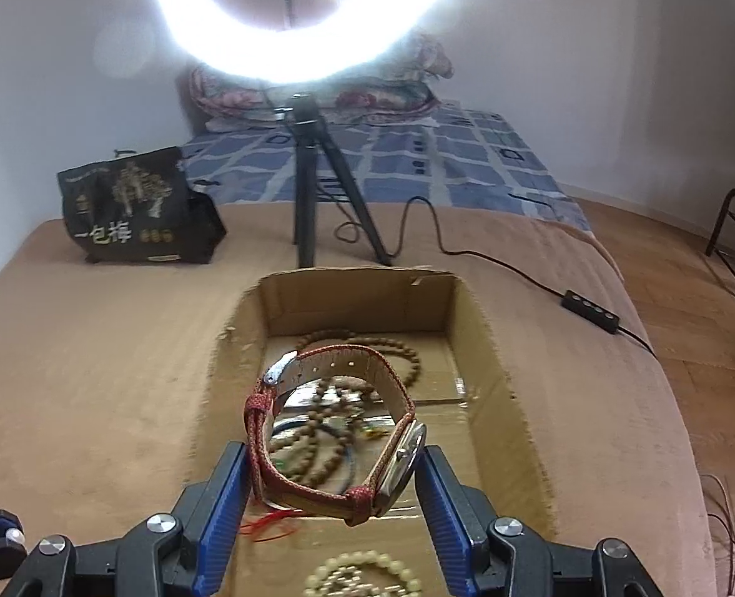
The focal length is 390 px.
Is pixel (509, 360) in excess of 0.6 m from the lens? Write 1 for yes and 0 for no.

0

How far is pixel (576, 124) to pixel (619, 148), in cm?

They're about 23.8 cm apart.

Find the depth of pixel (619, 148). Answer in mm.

1333 mm, roughly.

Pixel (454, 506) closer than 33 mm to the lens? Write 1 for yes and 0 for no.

0

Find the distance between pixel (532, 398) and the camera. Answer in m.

The depth is 0.282 m.

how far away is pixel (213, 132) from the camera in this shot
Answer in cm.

Looks like 106.9 cm.

